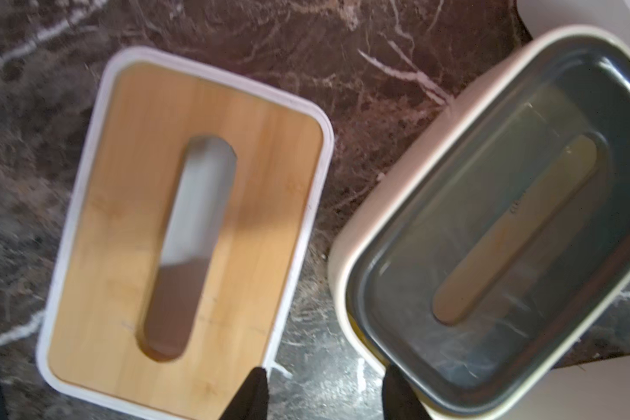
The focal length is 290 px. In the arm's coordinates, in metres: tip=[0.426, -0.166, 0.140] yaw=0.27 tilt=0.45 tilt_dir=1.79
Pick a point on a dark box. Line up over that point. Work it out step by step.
Dark box: pixel (452, 216)
Going straight down, the gripper lands at: (318, 286)
Offset right in the image ≈ 0.068 m
Offset up in the image ≈ 0.050 m
Image right, in the arm's axes = (cos(yaw), sin(yaw)) = (cos(0.27), sin(0.27)) = (0.964, 0.267)
Image up, in the arm's axes = (-sin(yaw), cos(yaw)) = (-0.267, 0.964)
Move = offset right × image right + offset up × image up = 0.068 × (0.964, 0.267) + 0.050 × (-0.267, 0.964) = (0.052, 0.066) m
Target = tip + move = (0.426, -0.166) + (0.052, 0.066) = (0.478, -0.100) m
Length of the move = √(0.052² + 0.066²) = 0.084 m
Lined up already (within 0.02 m)? 0.084 ≥ 0.02, so no
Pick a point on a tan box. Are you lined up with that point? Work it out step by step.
Tan box: pixel (116, 257)
Going straight down, the gripper lands at: (318, 286)
Offset right in the image ≈ -0.110 m
Offset up in the image ≈ 0.029 m
Image right, in the arm's axes = (cos(yaw), sin(yaw)) = (cos(0.27), sin(0.27)) = (0.964, 0.267)
Image up, in the arm's axes = (-sin(yaw), cos(yaw)) = (-0.267, 0.964)
Move = offset right × image right + offset up × image up = -0.110 × (0.964, 0.267) + 0.029 × (-0.267, 0.964) = (-0.114, -0.001) m
Target = tip + move = (0.426, -0.166) + (-0.114, -0.001) = (0.312, -0.167) m
Length of the move = √((-0.114)² + (-0.001)²) = 0.114 m
Lined up (within 0.02 m)? 0.114 ≥ 0.02, so no
